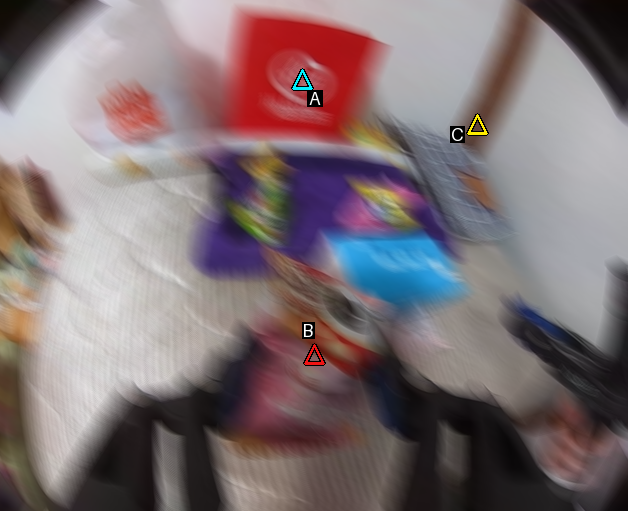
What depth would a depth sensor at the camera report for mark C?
50.7 cm

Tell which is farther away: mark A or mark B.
mark A

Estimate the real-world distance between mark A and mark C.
58.5 cm

